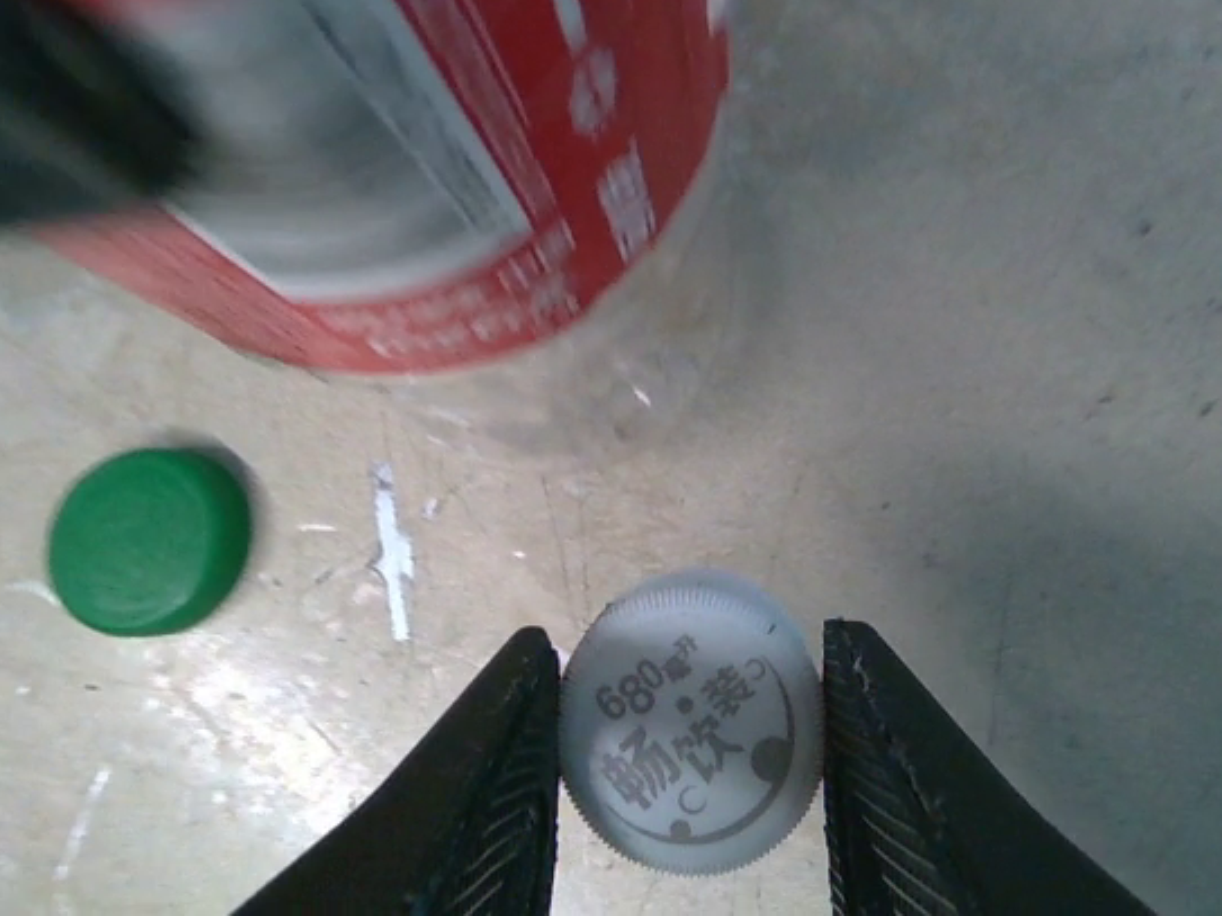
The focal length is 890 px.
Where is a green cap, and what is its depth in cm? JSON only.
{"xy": [151, 545], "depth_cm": 18.5}
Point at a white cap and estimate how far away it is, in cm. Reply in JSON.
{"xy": [692, 721], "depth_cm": 9.2}
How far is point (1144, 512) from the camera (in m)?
0.184
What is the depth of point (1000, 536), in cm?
18.5
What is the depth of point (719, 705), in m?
0.092
